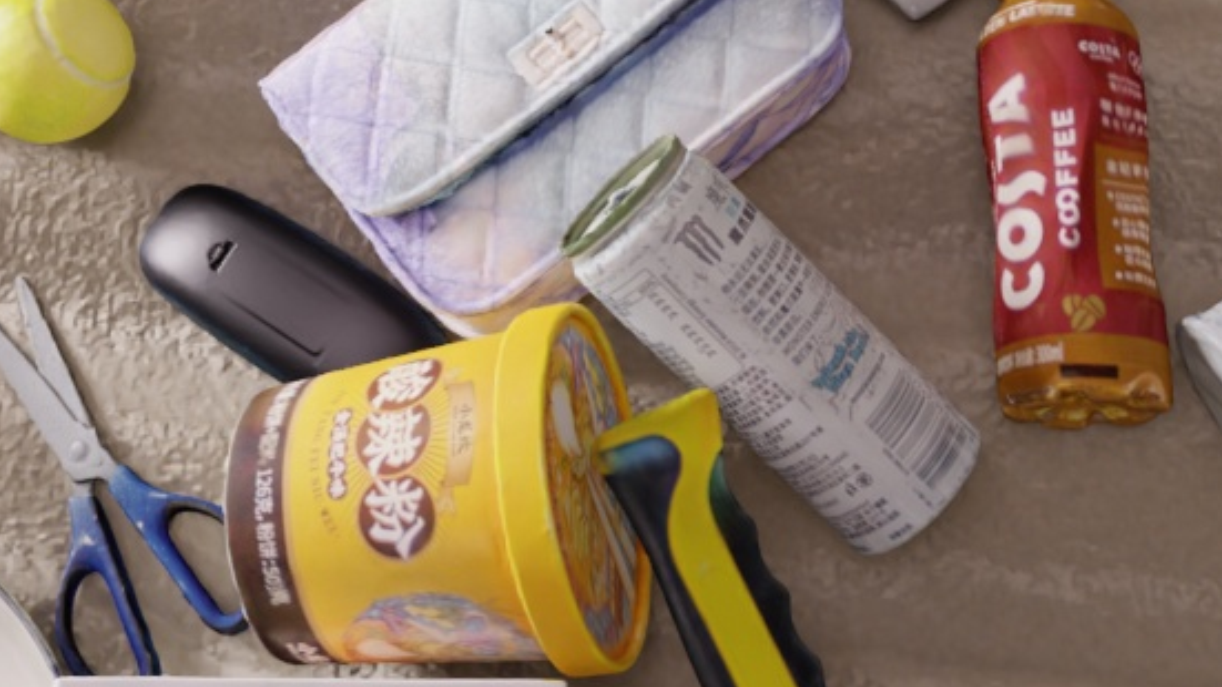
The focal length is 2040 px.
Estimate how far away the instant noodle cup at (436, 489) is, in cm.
67.2
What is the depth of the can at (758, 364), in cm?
66.9
